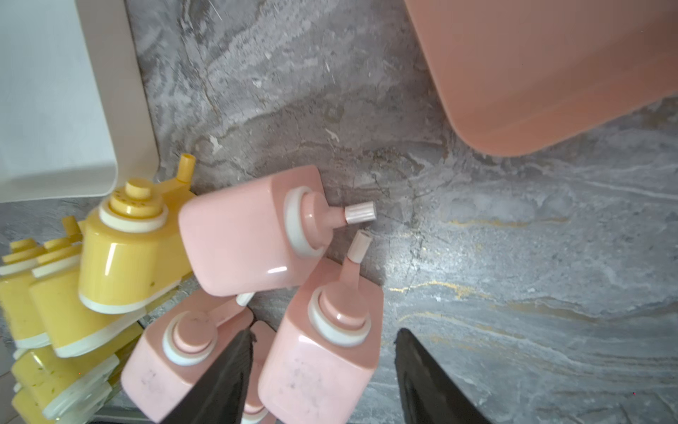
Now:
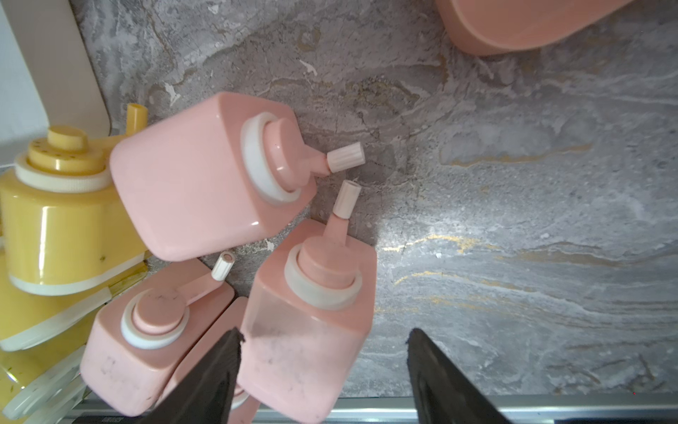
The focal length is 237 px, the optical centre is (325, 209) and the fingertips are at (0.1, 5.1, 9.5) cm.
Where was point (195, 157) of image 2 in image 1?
[248, 221]
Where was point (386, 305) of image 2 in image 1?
[390, 339]
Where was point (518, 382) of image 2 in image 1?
[510, 422]
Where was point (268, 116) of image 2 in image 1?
[305, 189]
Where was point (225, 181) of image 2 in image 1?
[269, 240]
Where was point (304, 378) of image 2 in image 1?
[320, 403]
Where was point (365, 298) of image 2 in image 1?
[374, 337]
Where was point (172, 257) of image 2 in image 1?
[219, 293]
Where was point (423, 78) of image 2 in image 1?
[427, 152]
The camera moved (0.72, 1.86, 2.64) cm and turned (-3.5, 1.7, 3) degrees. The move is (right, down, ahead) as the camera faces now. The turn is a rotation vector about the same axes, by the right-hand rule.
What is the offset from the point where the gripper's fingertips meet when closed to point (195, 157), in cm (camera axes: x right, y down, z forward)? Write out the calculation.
Same point in image 1: (248, 221)
Lens distortion: small
Without the rotation = (248, 221) rotated by (3.5, -1.7, -3) degrees = (241, 211)
Parallax in y = 211 - 157 = 54 px
Pixels from centre = 211 - 209 = 2 px
Depth = (focal length · move down - pixels from centre · move ahead) / parallax = (237 · 1.86 - 2 · 2.64) / 54 = (440.82 - 5.28) / 54 = 435.54 / 54 = 8.1 cm
Right of the camera = (x - centre x) · depth / focal length = (195 - 325) · 8.1 / 237 = -4.4 cm
Down from the camera = (y - centre y) · depth / focal length = (157 - 209) · 8.1 / 237 = -1.8 cm
Offset = (right, down, depth) - fingertips = (-4.4, -1.8, 8.1) - (0.1, 5.1, 9.5) = (-4.5, -6.9, -1.4) cm
Between the fingers? no
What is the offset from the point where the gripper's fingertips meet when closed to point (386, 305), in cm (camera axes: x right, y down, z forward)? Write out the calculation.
Same point in image 1: (390, 339)
Lens distortion: small, but non-square pixels can throw off triangulation
Estimated depth ≈ 17.3 cm
Right of the camera ≈ 4.5 cm
Down from the camera ≈ 6.5 cm
Offset = (right, down, depth) - fingertips = (4.5, 6.5, 17.3) - (0.1, 5.1, 9.5) = (4.4, 1.4, 7.8) cm
Between the fingers? no
